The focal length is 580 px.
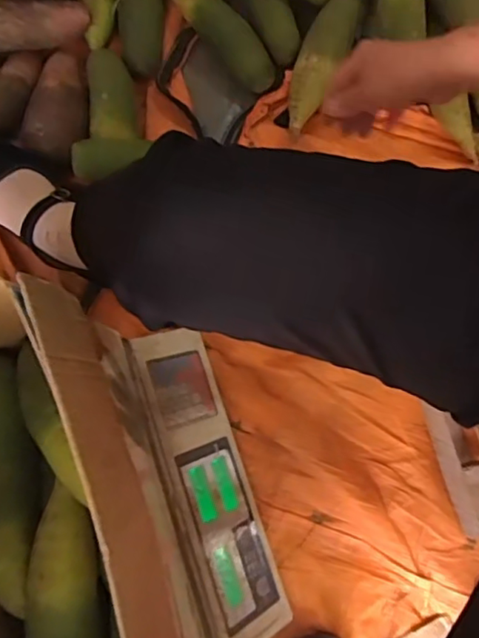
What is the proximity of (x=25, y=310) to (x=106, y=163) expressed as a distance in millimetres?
354

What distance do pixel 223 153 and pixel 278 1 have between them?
1.640 feet

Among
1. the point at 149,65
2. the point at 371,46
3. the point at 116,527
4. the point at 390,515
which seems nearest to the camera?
the point at 116,527

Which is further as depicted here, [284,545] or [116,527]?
[284,545]

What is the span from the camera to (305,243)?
351mm

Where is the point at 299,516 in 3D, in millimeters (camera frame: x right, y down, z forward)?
(70, 223, 678)

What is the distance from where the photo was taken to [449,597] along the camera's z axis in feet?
2.105

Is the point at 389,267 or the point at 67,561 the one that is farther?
the point at 67,561

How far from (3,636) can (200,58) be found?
670 mm

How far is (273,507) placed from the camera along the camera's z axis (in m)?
0.678

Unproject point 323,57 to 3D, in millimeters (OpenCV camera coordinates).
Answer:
(105, -326, 685)

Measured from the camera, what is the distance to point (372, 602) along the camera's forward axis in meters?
0.663

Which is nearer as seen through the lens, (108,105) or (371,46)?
(371,46)

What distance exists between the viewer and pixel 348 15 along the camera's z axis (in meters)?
0.691

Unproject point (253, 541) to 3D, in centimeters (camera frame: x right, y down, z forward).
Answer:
(1.7, 23.9, 65.2)

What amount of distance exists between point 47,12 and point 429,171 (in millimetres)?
569

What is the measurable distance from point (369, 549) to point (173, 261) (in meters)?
0.495

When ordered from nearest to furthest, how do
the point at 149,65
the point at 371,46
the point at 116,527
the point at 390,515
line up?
1. the point at 116,527
2. the point at 371,46
3. the point at 390,515
4. the point at 149,65

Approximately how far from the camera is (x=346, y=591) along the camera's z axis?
66.6 cm

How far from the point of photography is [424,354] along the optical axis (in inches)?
14.54

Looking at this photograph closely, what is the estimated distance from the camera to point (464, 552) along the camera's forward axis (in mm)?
656

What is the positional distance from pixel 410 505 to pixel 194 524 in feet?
0.785

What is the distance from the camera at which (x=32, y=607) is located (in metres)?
0.462
